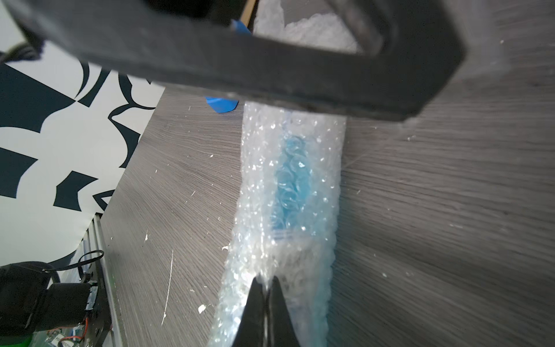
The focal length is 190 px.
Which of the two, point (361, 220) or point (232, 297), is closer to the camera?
point (232, 297)

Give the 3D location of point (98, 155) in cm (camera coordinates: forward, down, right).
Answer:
(58.4, -5.4, -51.5)

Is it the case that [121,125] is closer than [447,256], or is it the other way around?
[447,256]

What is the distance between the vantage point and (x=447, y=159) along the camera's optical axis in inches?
4.46

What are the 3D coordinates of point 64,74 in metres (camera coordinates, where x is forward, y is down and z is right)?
(0.495, -0.240, -0.526)

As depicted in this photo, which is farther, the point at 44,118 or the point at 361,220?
the point at 44,118

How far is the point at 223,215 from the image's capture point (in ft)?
0.74

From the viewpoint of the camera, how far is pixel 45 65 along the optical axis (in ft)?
1.55

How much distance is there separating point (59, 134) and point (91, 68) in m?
0.19

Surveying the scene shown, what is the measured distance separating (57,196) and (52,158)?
106 mm

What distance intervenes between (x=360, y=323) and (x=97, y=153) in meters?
0.75

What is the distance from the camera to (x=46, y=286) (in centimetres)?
30.5

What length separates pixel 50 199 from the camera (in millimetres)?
549

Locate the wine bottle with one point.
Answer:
(289, 186)

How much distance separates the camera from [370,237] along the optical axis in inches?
4.96

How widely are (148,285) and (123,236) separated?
0.616 feet

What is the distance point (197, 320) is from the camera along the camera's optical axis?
200mm

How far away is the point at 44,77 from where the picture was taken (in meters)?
0.48
